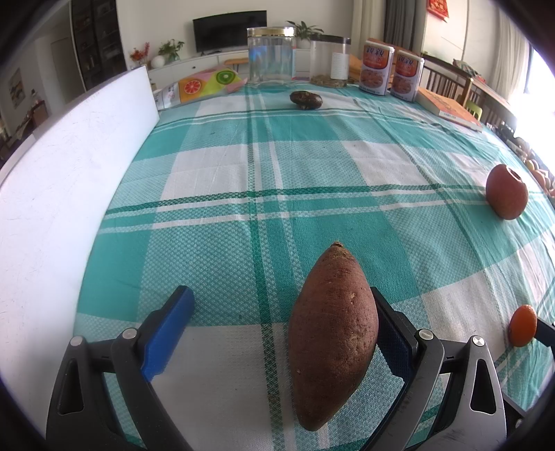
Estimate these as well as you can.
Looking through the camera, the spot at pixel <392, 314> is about 81 millimeters away.
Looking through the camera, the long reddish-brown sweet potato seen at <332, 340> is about 68 millimeters away.
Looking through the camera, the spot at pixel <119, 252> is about 130 millimeters away.
